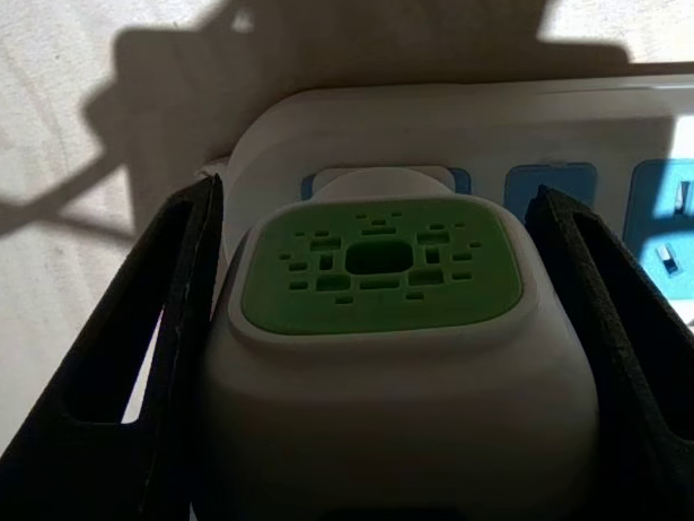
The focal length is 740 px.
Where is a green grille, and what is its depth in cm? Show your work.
Pixel: (369, 265)
Opposite edges: (248, 272), (514, 261)
Size in the image = sqrt((514 - 248)**2 + (272 - 261)**2) = 266 px
Actual size ~ 3.2 cm
Distance = focal length * actual size / size in the image = 740 * 3.2 / 266 = 8.9 cm
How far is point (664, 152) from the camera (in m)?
0.152
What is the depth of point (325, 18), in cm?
16.4
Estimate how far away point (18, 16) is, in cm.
16.4
